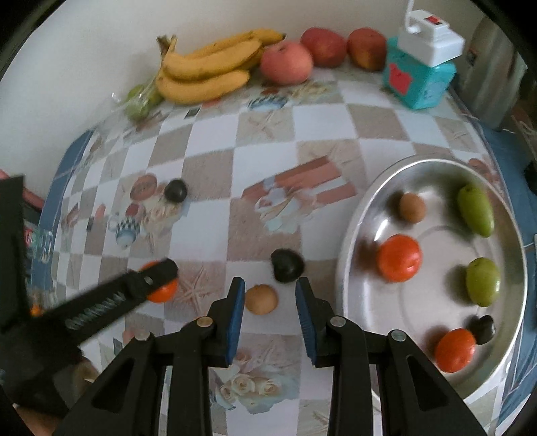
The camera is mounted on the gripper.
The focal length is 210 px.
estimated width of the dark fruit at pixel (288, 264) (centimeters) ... 2.4
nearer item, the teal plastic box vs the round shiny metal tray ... round shiny metal tray
